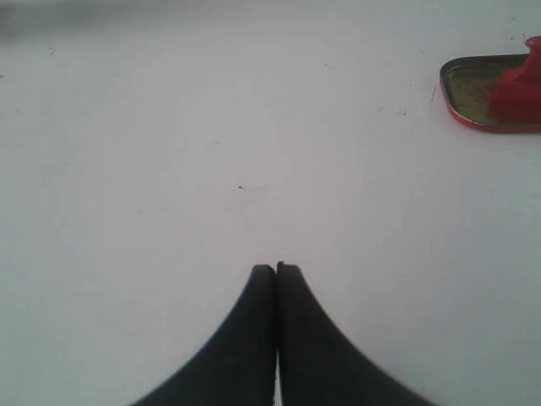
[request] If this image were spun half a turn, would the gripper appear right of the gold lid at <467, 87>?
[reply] yes
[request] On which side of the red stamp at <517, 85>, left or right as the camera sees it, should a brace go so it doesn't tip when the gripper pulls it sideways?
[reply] left
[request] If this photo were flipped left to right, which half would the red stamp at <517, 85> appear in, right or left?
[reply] left
